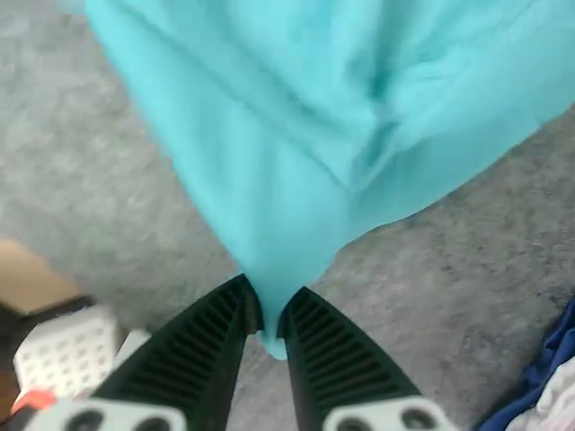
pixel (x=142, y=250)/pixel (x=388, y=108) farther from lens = pixel (x=142, y=250)
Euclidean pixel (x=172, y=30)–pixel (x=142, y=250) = 4 inches
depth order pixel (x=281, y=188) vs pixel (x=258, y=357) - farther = pixel (x=258, y=357)
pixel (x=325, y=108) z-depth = 6 inches
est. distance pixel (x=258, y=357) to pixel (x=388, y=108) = 6 inches
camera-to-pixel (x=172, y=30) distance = 5 inches
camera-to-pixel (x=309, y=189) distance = 6 inches
